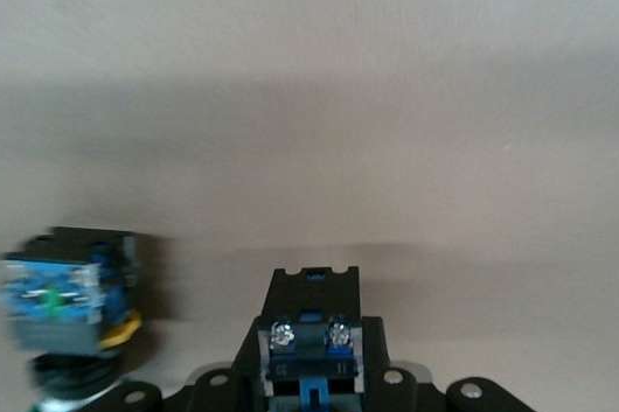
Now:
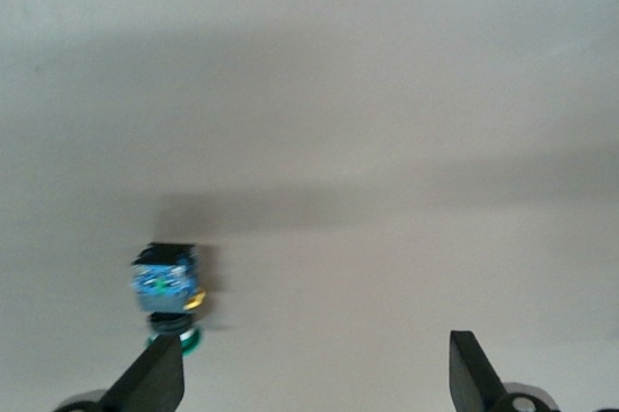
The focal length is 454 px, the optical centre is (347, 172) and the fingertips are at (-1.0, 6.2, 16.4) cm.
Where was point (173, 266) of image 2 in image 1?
[78, 266]
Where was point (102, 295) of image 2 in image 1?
out of view
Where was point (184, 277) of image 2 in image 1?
[99, 288]
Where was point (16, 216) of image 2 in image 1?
out of view
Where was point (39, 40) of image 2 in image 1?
out of view
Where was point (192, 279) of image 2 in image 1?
[115, 293]
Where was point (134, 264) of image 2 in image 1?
[6, 259]
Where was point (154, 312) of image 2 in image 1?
[45, 353]
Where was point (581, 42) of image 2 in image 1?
out of view
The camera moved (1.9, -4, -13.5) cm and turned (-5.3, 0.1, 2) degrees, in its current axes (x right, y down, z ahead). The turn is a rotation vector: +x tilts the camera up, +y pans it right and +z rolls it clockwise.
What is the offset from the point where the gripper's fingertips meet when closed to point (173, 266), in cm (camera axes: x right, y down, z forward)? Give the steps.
Same point in image 1: (78, 266)
Lens distortion: small
With the camera's turn undone = (78, 266) rotated by (5.3, -0.1, -2) degrees = (84, 232)
Parallax in x = 84 − 173 = -89 px
Pixels from centre = 84 − 347 = -263 px
Depth = (focal length × move right − pixels from centre × move ahead) ÷ parallax = (454 × 1.9 − (-263) × (-13.5)) ÷ (-89) = (862.6 − 3550.5) ÷ (-89) = -2687.9 ÷ (-89) = 30.2 cm
Right of the camera = (x − centre x) × depth ÷ focal length = (173 − 347) × 30.2 ÷ 454 = -11.6 cm
Down from the camera = (y − centre y) × depth ÷ focal length = (266 − 172) × 30.2 ÷ 454 = 6.3 cm
Offset = (right, down, depth) − fingertips = (-11.6, 6.3, 30.2) − (-1.0, 6.2, 16.4) = (-10.6, 0.1, 13.8) cm
Between the fingers? no
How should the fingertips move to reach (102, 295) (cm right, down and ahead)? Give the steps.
Same point in image 1: out of view, so can't triangulate
Depth ≈ 33.9 cm
Right of the camera ≈ -18.5 cm
Down from the camera ≈ 9.4 cm
Offset = (right, down, depth) − fingertips = (-18.5, 9.4, 33.9) − (-1.0, 6.2, 16.4) = (-17.5, 3.2, 17.5) cm
Between the fingers? no
